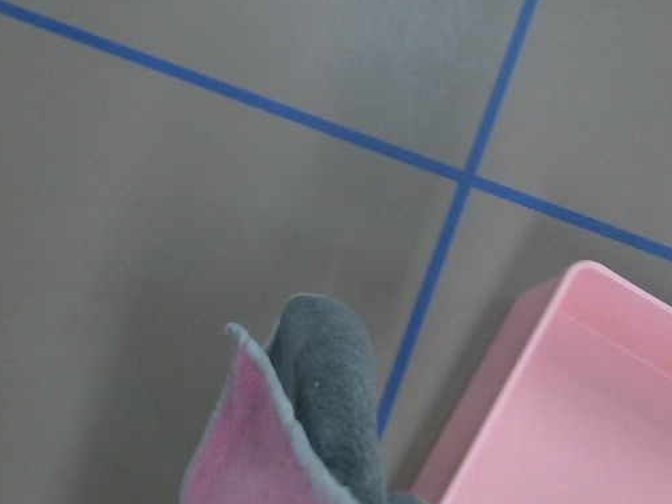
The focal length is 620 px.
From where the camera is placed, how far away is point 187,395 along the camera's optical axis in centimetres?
44.3

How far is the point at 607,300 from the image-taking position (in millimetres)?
400

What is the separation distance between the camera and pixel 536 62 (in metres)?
0.494

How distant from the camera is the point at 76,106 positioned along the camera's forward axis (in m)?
0.466

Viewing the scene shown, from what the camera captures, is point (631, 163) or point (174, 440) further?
point (631, 163)

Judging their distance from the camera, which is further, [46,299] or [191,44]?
[191,44]

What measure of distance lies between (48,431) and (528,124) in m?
0.424

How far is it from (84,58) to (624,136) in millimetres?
427

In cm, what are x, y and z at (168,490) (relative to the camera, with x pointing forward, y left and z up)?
(43.4, 11.7, -16.7)

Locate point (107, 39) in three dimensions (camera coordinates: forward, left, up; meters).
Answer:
(0.475, 0.177, 0.164)

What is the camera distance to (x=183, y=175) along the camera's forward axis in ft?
1.523

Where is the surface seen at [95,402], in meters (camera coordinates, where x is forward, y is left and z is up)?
(0.439, 0.171, -0.107)

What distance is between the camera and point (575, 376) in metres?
0.459

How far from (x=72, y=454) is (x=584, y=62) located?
49.0cm

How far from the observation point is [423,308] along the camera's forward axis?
0.462 meters

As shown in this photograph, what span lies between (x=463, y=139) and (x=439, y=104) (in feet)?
0.109

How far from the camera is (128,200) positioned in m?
0.459

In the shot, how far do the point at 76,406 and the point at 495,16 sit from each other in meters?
0.437

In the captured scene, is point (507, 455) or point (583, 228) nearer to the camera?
point (507, 455)

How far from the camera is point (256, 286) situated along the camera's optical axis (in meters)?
0.457

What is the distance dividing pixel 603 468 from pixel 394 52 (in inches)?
13.84
